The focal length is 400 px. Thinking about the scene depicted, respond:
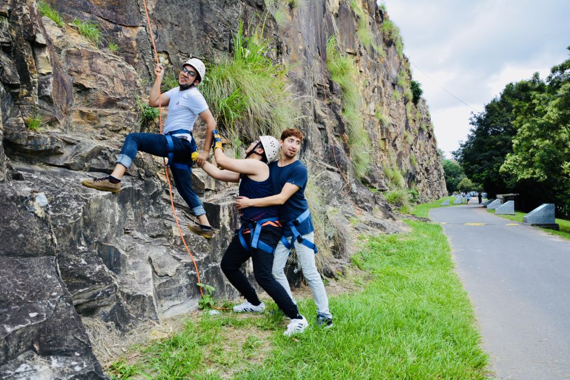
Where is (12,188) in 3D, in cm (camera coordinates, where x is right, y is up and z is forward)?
(-206, 1, 306)

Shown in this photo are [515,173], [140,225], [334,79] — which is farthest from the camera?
[515,173]

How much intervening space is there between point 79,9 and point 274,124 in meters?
3.47

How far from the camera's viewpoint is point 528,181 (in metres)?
27.3

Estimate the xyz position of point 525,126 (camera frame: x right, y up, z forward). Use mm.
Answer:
(13721, 3651, 23094)

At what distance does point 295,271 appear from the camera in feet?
20.6

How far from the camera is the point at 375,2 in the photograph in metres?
26.3

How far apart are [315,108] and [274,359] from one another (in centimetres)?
964

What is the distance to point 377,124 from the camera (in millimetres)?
24094

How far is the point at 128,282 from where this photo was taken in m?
3.99

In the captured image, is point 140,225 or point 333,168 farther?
point 333,168

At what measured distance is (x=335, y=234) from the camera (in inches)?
311

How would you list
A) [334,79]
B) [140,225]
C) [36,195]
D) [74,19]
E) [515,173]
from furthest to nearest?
[515,173] → [334,79] → [74,19] → [140,225] → [36,195]

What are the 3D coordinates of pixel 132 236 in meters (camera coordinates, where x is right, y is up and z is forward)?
(-1.70, -0.52, 4.51)

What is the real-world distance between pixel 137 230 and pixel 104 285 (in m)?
1.08

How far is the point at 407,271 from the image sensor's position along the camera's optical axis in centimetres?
762

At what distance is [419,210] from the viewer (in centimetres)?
2561

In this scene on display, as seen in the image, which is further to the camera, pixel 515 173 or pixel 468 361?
pixel 515 173

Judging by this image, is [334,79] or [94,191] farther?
[334,79]

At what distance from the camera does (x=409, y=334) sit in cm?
415

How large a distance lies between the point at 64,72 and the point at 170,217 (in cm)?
221

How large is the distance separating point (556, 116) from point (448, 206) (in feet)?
61.9

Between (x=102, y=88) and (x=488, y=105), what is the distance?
3921cm
